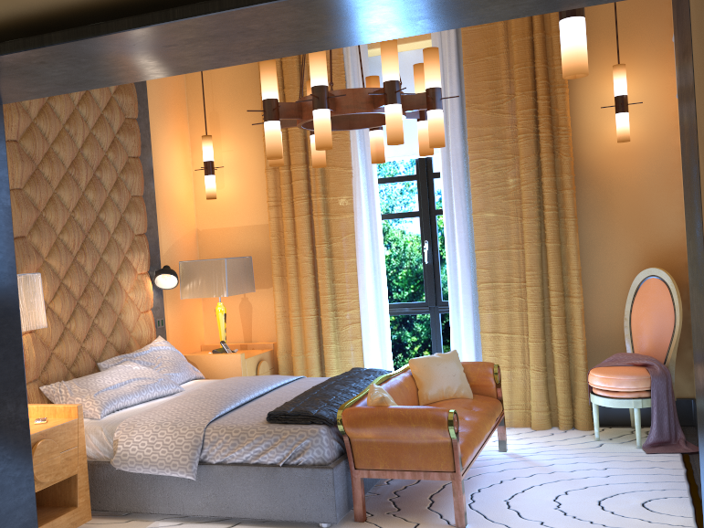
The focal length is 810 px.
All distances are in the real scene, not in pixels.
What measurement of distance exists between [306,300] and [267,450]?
7.86ft

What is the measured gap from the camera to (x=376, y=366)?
6423 mm

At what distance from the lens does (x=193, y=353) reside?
681 centimetres

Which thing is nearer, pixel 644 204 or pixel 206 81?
pixel 644 204

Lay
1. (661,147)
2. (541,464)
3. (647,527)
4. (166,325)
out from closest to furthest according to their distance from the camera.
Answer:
(647,527) < (541,464) < (661,147) < (166,325)

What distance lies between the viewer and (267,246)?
269 inches

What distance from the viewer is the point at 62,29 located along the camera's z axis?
2.54 metres

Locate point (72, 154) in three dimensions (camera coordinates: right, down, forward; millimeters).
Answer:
(-1868, -729, 5352)

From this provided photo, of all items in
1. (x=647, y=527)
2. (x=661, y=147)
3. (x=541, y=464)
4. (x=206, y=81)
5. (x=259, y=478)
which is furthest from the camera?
(x=206, y=81)

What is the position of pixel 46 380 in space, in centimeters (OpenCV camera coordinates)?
(-191, 73, 498)

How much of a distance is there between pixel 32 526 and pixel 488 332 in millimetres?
3788

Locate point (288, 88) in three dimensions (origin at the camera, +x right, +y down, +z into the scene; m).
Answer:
(-0.51, -1.41, 6.49)

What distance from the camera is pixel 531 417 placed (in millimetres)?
5995

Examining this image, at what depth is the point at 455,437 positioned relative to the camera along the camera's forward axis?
402 cm

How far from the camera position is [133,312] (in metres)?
5.90

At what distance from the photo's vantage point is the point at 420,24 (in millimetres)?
2493

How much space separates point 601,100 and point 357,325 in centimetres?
248

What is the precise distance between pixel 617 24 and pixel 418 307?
8.53 ft

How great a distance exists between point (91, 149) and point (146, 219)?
2.59 feet

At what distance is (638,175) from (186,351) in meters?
3.81

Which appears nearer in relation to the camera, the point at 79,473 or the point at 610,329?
the point at 79,473

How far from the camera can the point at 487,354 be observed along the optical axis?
615cm

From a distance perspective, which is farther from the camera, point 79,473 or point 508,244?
point 508,244
